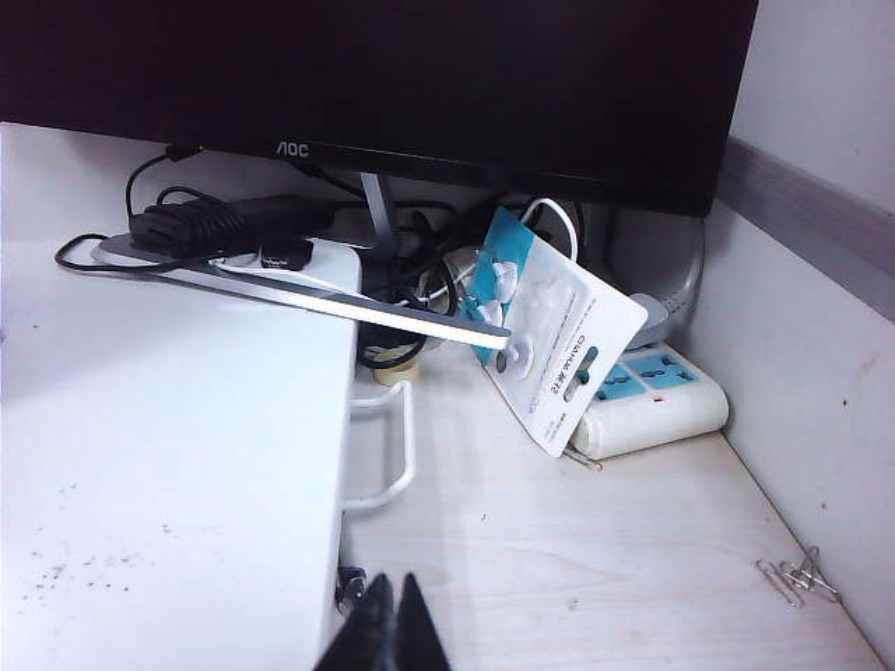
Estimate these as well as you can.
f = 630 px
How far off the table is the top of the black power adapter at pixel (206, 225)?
9.8 centimetres
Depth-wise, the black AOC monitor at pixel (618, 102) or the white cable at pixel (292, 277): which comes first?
the black AOC monitor
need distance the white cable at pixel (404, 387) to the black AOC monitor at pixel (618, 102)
21.6 centimetres
